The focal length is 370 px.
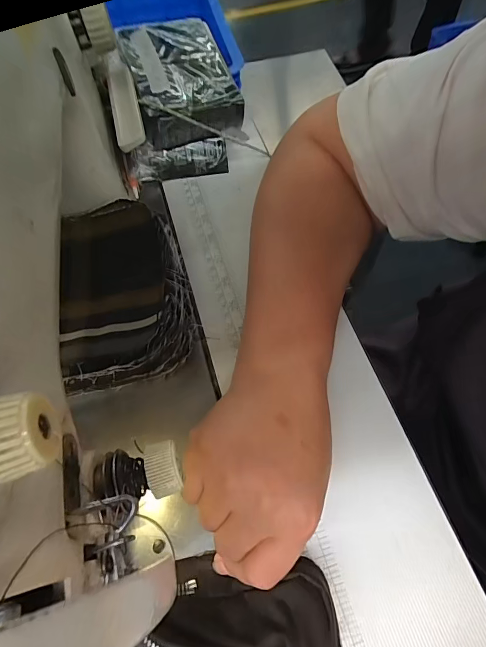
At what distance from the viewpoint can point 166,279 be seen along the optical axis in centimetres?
25.5

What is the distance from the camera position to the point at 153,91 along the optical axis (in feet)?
1.119

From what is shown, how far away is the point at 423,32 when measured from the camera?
1.402 metres

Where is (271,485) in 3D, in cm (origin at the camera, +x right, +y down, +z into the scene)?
(1.4, 7.9, 18.1)

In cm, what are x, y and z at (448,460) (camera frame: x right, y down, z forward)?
(19.4, 12.9, 35.0)

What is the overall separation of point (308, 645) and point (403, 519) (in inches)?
3.68

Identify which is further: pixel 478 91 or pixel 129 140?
pixel 129 140

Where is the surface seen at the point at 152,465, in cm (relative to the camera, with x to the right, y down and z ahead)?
(-3.4, 5.2, 13.7)

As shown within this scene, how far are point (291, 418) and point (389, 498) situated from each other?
0.102 m

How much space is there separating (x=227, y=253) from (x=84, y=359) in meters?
0.160

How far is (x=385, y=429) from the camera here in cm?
27.5

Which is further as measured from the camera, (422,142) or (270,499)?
(422,142)

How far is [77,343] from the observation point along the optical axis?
23.9 centimetres

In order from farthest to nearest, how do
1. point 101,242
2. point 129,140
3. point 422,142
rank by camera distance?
point 129,140, point 101,242, point 422,142

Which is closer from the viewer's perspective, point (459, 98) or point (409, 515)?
point (459, 98)

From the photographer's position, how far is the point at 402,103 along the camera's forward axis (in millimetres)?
239

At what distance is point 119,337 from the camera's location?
240mm

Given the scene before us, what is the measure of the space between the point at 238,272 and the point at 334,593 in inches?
9.48

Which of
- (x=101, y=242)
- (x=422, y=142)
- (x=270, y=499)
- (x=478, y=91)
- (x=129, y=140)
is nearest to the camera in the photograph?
(x=270, y=499)

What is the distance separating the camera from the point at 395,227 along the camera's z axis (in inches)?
11.23

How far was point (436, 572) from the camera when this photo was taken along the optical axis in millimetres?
227

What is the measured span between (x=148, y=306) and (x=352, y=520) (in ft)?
0.637

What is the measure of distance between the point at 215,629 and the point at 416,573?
0.125 metres
